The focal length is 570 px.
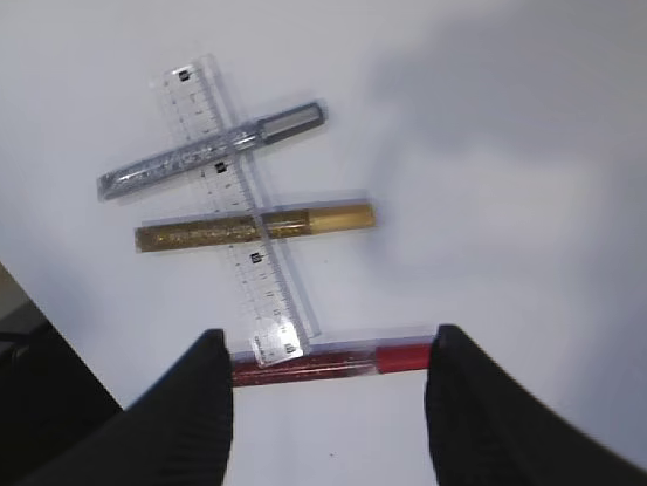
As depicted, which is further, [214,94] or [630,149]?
[214,94]

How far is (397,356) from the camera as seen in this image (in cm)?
29.6

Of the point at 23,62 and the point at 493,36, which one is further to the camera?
the point at 23,62

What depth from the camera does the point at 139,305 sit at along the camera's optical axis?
33.0 cm

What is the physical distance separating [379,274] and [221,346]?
7.81 inches

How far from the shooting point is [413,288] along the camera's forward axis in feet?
0.981

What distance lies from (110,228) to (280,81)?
0.419 ft

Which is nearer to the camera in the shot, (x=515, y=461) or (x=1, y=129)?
(x=515, y=461)

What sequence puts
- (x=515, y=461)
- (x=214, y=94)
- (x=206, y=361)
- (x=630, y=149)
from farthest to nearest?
(x=214, y=94), (x=630, y=149), (x=206, y=361), (x=515, y=461)

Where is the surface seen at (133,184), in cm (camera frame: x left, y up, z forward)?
(10.3, 3.2, 31.2)

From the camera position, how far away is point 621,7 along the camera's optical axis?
0.266 meters

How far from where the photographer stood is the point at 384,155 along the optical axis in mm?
294

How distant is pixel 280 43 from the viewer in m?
0.298

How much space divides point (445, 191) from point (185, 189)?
5.52 inches

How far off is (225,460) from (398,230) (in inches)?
7.75

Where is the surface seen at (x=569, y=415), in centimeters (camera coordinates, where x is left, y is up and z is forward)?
(-12.3, -8.6, 29.2)

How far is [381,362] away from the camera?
29.6 centimetres

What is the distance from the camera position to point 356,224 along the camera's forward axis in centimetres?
29.1

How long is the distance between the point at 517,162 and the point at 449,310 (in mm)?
82

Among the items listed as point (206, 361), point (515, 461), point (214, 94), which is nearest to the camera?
point (515, 461)

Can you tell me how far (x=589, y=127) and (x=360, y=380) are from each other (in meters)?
0.172

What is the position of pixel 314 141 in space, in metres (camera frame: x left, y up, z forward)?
(0.005, 0.054, 0.300)

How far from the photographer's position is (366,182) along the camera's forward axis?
0.976 ft
